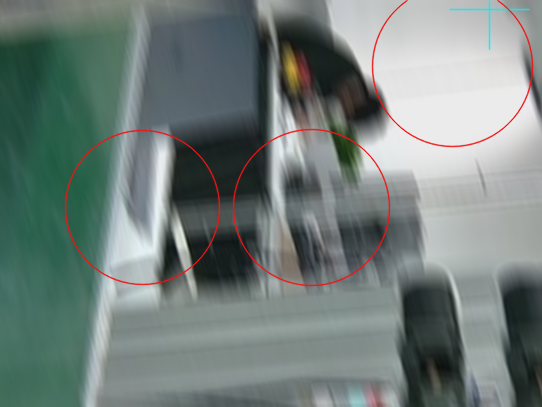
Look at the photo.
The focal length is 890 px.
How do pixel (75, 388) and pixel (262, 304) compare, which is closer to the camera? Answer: pixel (75, 388)
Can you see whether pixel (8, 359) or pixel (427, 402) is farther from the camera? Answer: pixel (8, 359)
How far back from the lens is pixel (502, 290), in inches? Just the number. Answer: 9.4
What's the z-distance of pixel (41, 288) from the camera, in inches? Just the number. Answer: 12.5
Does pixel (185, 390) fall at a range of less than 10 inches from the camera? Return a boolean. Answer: False
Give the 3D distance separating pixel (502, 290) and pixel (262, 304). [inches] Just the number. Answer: 12.1
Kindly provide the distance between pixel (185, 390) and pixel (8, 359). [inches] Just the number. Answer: 9.6
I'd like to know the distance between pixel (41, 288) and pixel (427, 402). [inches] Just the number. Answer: 6.2
